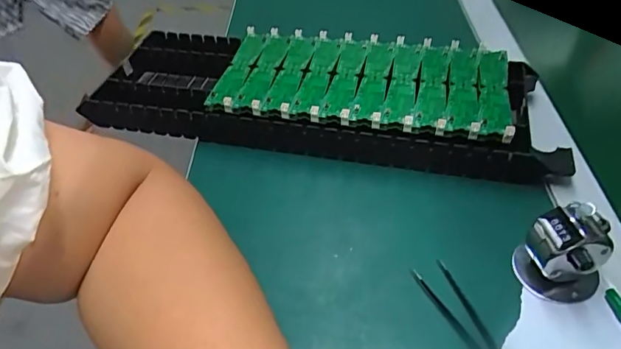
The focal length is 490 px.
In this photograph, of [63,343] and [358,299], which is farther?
[63,343]

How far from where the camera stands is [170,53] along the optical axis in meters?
0.561

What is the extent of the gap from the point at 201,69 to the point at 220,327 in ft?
1.134

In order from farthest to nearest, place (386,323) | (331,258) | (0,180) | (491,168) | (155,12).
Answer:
(155,12), (491,168), (331,258), (386,323), (0,180)

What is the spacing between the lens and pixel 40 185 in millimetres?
237

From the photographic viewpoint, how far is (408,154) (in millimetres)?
420

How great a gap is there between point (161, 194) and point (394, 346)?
0.580 ft

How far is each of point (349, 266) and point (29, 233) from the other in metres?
0.205

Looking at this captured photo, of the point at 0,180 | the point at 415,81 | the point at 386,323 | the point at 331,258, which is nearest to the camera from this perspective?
the point at 0,180

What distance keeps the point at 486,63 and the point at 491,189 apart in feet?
0.444

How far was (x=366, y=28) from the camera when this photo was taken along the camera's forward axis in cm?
53.0

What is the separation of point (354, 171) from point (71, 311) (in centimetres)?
92.2

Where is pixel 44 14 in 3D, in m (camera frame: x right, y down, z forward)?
(-0.665, -0.401, 1.236)

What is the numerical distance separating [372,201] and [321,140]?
2.76 inches

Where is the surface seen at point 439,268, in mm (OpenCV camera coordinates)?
(90, 66, 347)

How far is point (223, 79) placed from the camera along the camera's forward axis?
0.469m

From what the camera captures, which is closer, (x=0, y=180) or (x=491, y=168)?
(x=0, y=180)

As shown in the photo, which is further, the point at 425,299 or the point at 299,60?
the point at 299,60

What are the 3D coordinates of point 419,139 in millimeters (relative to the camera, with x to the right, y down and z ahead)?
(90, -29, 408)

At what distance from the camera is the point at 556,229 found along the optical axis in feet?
1.031

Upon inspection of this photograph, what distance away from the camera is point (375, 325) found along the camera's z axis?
12.74 inches

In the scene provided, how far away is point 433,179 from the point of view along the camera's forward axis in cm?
41.7

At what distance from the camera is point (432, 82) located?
441 millimetres
